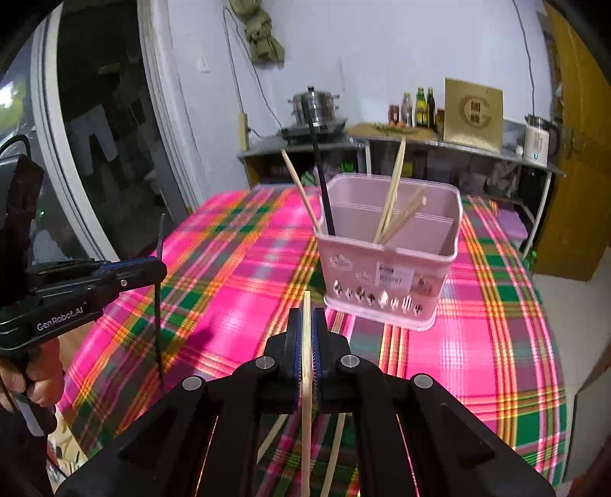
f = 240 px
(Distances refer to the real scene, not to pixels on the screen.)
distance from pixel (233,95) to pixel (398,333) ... 141 cm
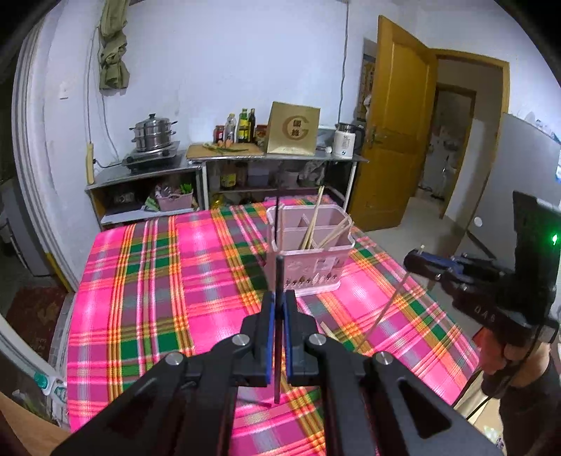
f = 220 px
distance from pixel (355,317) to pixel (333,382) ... 35 cm
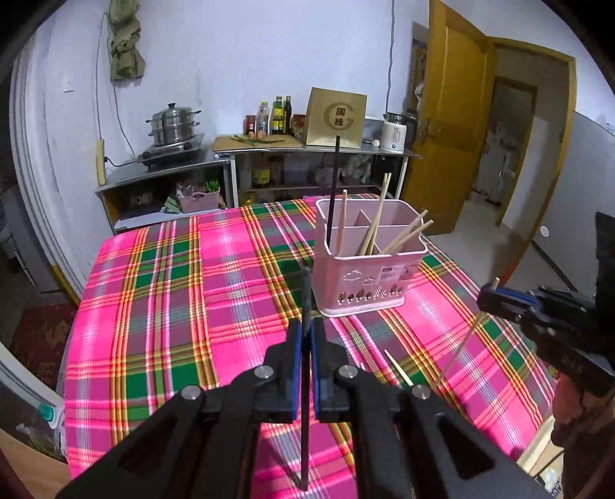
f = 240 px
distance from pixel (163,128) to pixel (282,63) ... 82 cm
